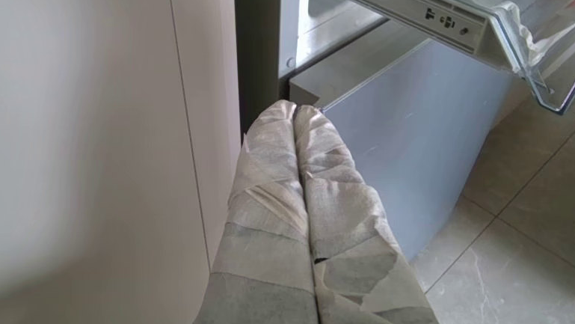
the point at (497, 54) distance from lens: 43.1 cm.
the point at (459, 109) z distance from camera: 82.8 cm.
more distant: the point at (499, 93) or the point at (436, 212): The point at (436, 212).
estimated 3D distance, the point at (459, 109) to the point at (42, 72): 66.5 cm.
nearer item, the point at (43, 283) vs the point at (102, 31): The point at (102, 31).
the point at (42, 72) range from camera: 34.4 cm.
